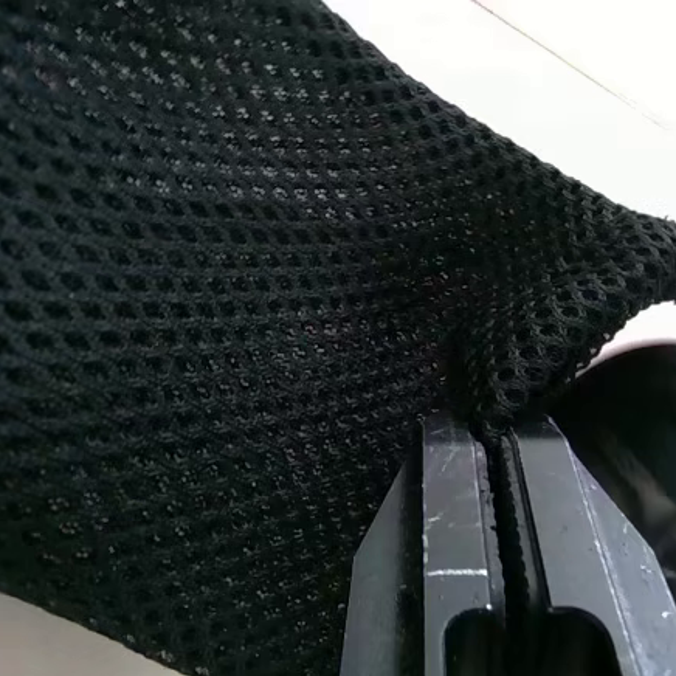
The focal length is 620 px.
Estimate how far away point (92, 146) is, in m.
0.082
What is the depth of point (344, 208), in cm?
10.3
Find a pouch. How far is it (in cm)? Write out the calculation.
Position in the image: (233, 310)
Edge pixels: (24, 599), (370, 44)
Size in pixels = √((370 - 24)² + (599 - 44)²) = 654 px
Actual size ≈ 9.8 cm
Distance from the camera = focal length × actual size / size in pixels = 620 × 9.8 / 654 = 9.3 cm
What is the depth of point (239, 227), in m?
0.092
